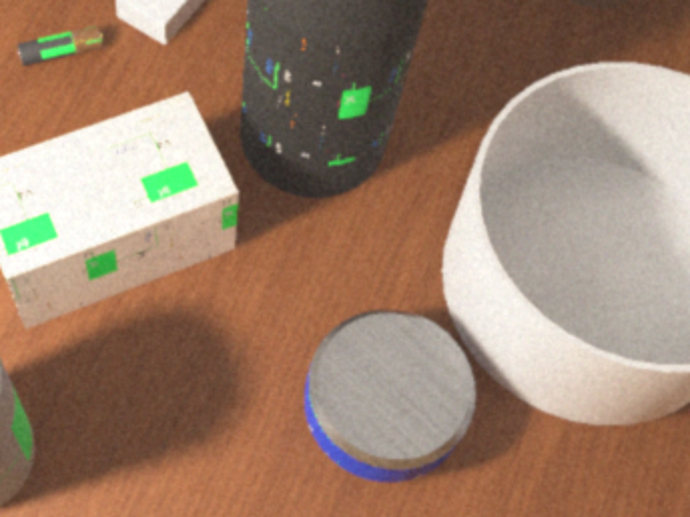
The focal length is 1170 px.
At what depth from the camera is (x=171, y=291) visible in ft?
2.120

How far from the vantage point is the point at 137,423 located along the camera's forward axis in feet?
2.012

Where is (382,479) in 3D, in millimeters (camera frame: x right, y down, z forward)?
(18, 113, 607)

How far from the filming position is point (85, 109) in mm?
688

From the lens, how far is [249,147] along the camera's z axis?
0.669 m

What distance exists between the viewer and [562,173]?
70.1cm

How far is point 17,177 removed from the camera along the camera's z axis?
1.922ft

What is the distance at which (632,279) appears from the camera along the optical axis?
677 mm

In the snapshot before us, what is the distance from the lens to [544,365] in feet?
1.947

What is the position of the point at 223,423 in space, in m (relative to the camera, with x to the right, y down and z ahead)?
(-0.064, 0.087, 0.619)

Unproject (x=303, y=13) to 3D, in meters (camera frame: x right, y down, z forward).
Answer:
(-0.019, -0.111, 0.524)

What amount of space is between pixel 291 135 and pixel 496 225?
0.138 meters

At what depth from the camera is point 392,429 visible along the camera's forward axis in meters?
0.592
